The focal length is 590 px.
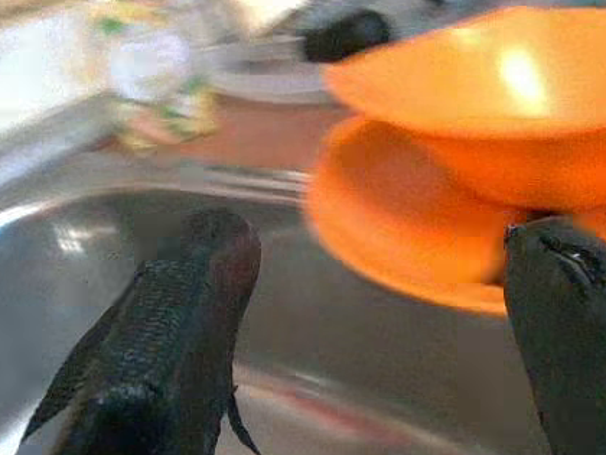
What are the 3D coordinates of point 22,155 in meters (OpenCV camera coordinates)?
(-0.216, -0.056, 0.454)

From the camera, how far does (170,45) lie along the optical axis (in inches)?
16.68

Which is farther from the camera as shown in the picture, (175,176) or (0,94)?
(0,94)

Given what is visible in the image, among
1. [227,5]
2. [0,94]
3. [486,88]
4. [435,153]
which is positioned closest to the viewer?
[435,153]

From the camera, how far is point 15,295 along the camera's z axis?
39.4 centimetres

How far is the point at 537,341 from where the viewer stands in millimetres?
88

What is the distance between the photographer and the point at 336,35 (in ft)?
1.435

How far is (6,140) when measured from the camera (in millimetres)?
466

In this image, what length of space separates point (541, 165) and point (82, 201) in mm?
307

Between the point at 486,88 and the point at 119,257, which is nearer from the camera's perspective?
the point at 486,88

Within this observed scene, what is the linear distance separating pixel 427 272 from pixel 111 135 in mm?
349

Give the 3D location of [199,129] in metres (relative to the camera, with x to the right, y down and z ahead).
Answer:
(-0.080, -0.077, 0.456)

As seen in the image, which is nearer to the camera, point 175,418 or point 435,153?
point 175,418

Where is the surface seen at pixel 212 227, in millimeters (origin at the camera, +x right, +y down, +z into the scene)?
(-14, 0, 92)

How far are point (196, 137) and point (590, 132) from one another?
0.337 m

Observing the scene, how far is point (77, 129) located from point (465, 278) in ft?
1.259

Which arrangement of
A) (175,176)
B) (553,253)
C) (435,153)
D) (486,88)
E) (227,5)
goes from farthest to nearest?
1. (227,5)
2. (175,176)
3. (486,88)
4. (435,153)
5. (553,253)

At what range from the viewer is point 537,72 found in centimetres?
31.6

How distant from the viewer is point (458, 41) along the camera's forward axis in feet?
1.068

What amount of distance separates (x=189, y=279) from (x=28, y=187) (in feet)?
1.309

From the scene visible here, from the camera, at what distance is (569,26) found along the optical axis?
12.44 inches

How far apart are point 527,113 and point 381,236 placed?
0.139 m

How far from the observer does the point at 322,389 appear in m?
0.387
